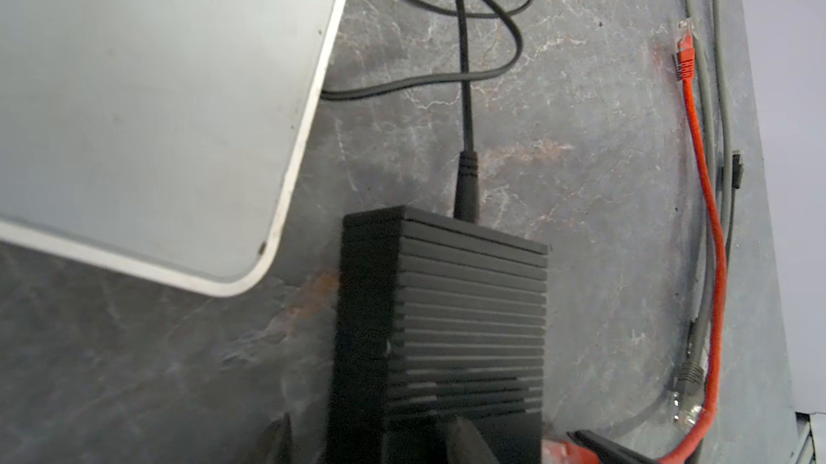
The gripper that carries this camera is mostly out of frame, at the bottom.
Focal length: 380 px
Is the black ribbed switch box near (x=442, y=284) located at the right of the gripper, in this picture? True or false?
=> true
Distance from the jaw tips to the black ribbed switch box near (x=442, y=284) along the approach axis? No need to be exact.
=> about 2 cm
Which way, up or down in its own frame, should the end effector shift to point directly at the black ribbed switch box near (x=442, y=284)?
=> up
